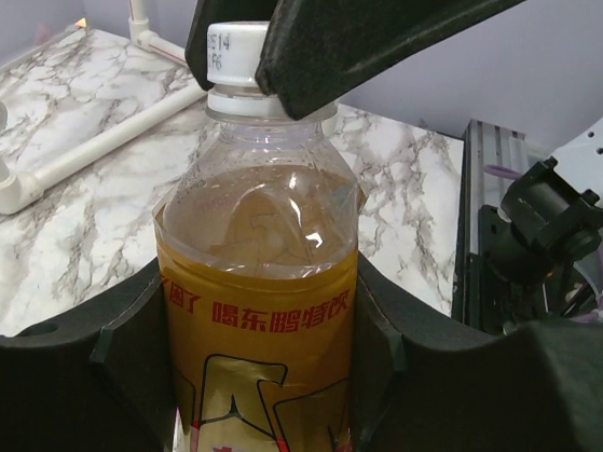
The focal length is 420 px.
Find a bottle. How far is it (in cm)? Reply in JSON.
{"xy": [259, 259], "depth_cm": 9.0}
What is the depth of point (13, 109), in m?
0.592
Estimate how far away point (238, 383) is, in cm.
9.9
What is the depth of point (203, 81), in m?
0.119
